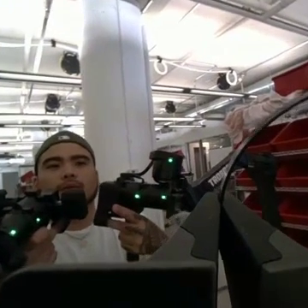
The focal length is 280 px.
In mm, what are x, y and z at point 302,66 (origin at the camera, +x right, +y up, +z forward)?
(1268, 754, 2185)

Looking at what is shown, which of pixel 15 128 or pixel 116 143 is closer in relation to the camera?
pixel 116 143

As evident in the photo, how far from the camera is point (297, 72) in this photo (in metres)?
2.22

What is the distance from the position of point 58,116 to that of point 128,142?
10.542ft

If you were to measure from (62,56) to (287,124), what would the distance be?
3368mm

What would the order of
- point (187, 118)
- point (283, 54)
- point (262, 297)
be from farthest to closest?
point (187, 118)
point (283, 54)
point (262, 297)

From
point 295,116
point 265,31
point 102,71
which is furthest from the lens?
point 265,31

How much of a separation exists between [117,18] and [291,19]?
237.4cm

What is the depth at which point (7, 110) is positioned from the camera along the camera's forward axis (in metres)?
5.29

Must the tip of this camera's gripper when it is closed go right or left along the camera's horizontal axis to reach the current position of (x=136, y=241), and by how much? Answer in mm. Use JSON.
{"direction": "left", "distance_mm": 59}

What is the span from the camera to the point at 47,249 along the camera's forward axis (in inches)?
24.07

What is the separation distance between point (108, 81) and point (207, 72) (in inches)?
116.05

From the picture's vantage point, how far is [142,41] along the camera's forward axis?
3.02 meters

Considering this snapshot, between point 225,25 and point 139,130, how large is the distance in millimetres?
2226

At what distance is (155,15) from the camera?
3587 mm

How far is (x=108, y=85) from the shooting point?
9.101 feet

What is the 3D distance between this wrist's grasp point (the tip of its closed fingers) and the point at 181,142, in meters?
5.44

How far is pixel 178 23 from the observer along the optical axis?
12.319ft

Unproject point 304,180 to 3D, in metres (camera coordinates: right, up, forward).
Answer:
(1.191, -0.215, 2.030)

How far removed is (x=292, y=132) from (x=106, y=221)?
7.219 feet

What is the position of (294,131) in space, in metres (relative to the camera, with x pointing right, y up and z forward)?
(1.242, 0.201, 2.272)

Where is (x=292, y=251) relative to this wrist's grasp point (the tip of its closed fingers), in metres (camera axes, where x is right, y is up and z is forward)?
(0.003, -0.003, -0.050)

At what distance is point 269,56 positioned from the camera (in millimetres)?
4714

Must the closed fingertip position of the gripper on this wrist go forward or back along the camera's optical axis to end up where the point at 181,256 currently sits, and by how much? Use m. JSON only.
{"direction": "back", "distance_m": 0.048}

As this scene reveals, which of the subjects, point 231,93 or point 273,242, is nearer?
point 273,242

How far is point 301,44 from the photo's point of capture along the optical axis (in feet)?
14.28

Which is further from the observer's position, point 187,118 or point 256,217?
point 187,118
